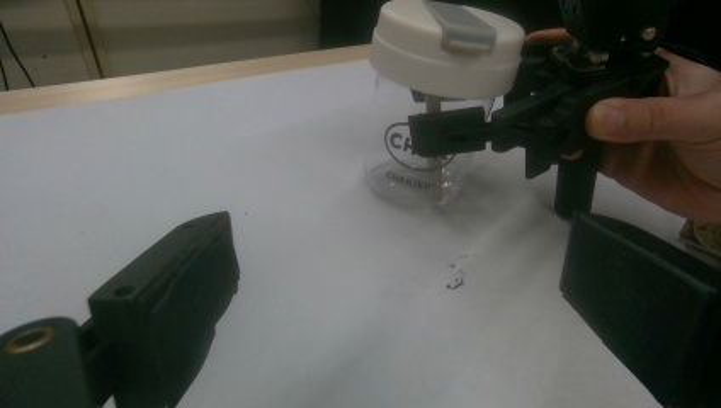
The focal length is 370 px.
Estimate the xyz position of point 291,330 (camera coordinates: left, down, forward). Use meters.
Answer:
(0.032, 0.058, 0.170)

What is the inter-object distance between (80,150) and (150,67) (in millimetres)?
1359

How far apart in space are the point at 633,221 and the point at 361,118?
237 millimetres

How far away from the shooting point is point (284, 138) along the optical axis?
0.302 m

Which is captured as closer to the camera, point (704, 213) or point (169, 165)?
point (704, 213)

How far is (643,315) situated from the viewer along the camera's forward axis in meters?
0.071

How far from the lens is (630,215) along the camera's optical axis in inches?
11.04

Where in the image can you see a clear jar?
(417, 167)

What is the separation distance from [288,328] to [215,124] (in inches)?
7.98

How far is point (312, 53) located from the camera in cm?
54.2

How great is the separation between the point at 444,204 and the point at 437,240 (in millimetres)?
35

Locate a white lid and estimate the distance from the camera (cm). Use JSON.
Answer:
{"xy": [448, 46], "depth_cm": 17.1}

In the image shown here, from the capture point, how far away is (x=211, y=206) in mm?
228

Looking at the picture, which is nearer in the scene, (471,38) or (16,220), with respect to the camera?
(471,38)

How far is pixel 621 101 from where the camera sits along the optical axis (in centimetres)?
16.7

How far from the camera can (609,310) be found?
3.10 inches

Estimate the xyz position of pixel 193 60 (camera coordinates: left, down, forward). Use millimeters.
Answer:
(675, -580, 1477)

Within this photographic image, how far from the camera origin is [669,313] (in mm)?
65

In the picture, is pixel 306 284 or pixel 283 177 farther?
pixel 283 177
